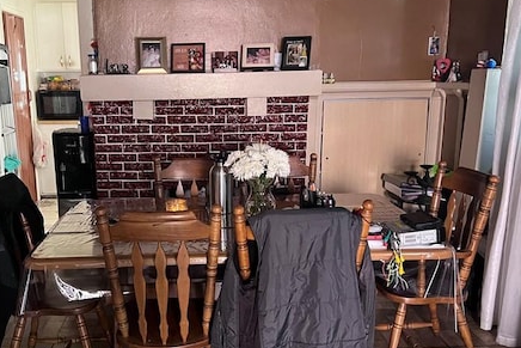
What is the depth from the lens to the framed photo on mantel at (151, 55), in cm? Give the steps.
Edge pixels: (151, 37), (151, 73)
True span across the view ≈ 25.2 cm
Span in the image = 73 - 37 = 36 px
Focal length ≈ 540 px
Depth = focal length × true span / span in the image = 540 × 25.2 / 36 = 378.0 cm
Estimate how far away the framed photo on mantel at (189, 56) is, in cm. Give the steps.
Edge pixels: (169, 57), (205, 57)
True span across the view ≈ 24.7 cm
Span in the image = 205 - 169 = 36 px
Depth = focal length × true span / span in the image = 540 × 24.7 / 36 = 370.5 cm
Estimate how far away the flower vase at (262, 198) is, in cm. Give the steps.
Edge pixels: (260, 177), (260, 213)
True span across the view ≈ 16.3 cm
Span in the image = 213 - 177 = 36 px
Depth = focal length × true span / span in the image = 540 × 16.3 / 36 = 244.5 cm
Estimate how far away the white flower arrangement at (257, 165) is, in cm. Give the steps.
Edge pixels: (224, 165), (289, 161)
True span across the view ≈ 28.3 cm
Span in the image = √((289 - 224)² + (165 - 161)²) = 65 px
Depth = focal length × true span / span in the image = 540 × 28.3 / 65 = 235.1 cm
